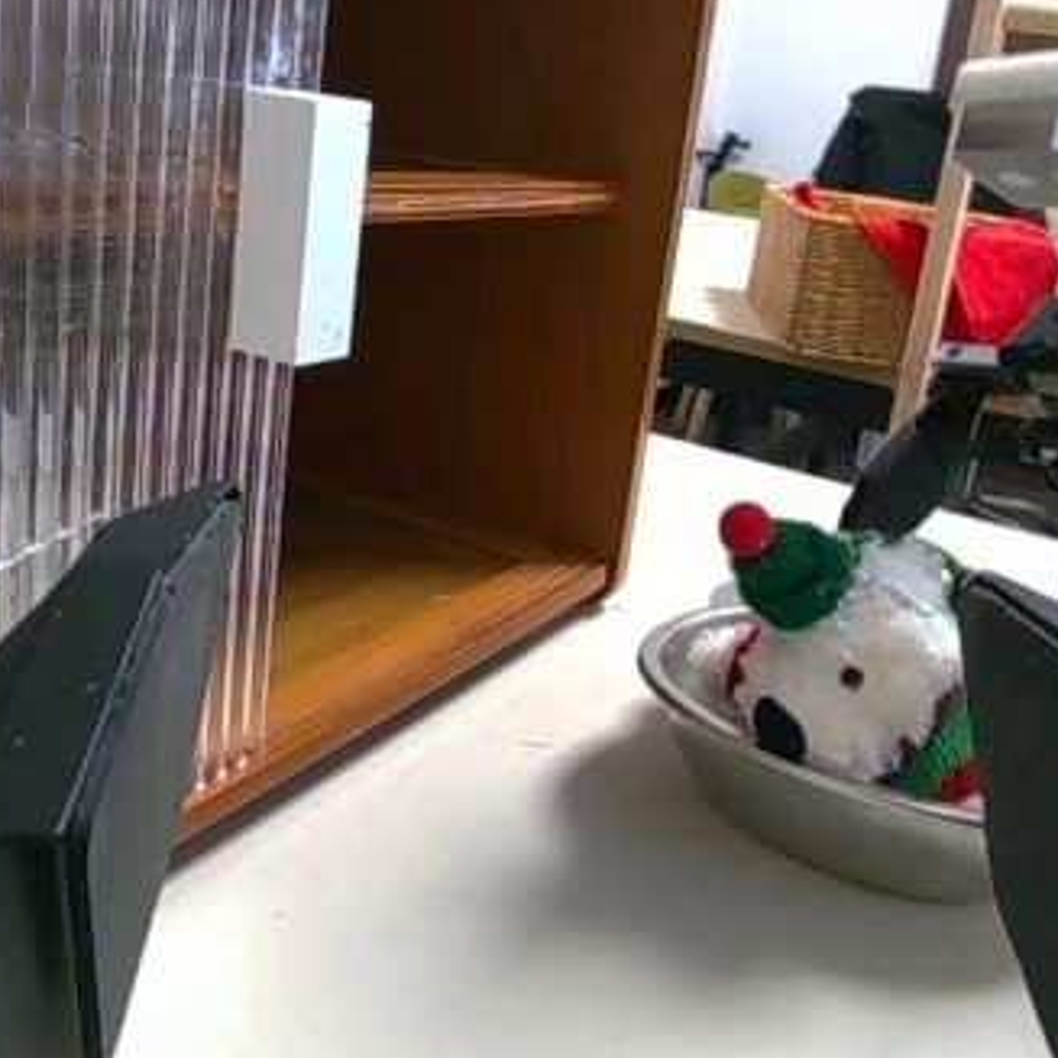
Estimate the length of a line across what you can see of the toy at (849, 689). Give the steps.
Physical size ~ 6.8 cm
Endpoints: (840, 535), (855, 780)
Size in pixels = sqrt((855 - 840)**2 + (780 - 535)**2) = 245 px
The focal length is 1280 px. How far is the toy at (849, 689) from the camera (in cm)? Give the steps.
Distance = focal length * physical size / size in pixels = 1280 * 6.8 / 245 = 35.5 cm
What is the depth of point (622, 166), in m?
0.473
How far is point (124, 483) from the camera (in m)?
0.278
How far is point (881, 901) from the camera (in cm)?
35.9
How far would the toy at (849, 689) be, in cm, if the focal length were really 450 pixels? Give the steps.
Distance = focal length * physical size / size in pixels = 450 * 6.8 / 245 = 12.5 cm
